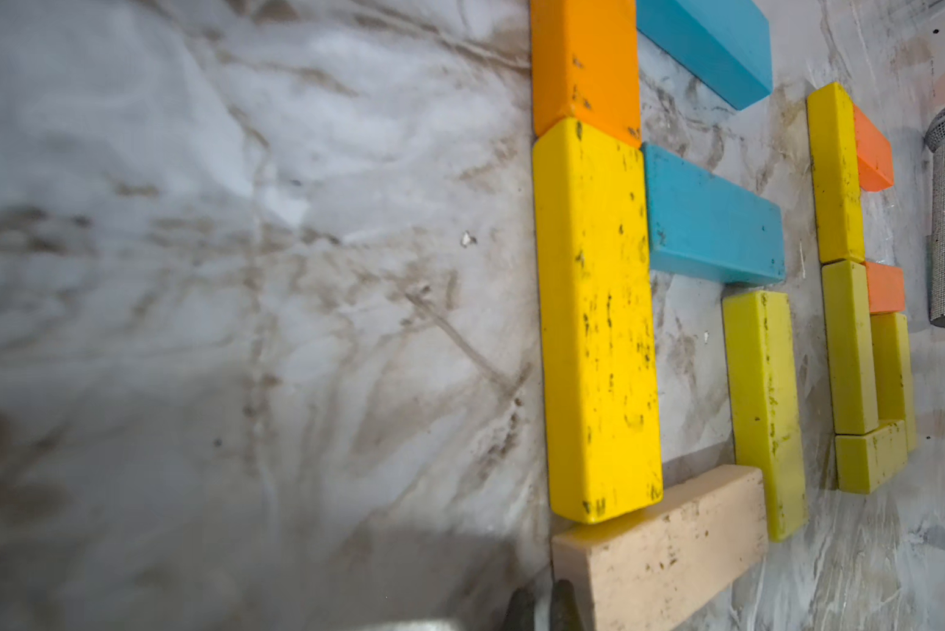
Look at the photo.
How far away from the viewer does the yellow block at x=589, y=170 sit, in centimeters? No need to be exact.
Roughly 10 centimeters from the viewpoint.
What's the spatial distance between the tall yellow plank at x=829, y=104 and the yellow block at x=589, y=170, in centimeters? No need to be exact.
About 22 centimeters.
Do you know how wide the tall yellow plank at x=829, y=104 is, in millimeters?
Approximately 25 millimeters.
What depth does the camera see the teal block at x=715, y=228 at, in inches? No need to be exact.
5 inches.
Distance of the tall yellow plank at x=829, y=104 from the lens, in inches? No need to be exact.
Looks like 9 inches.
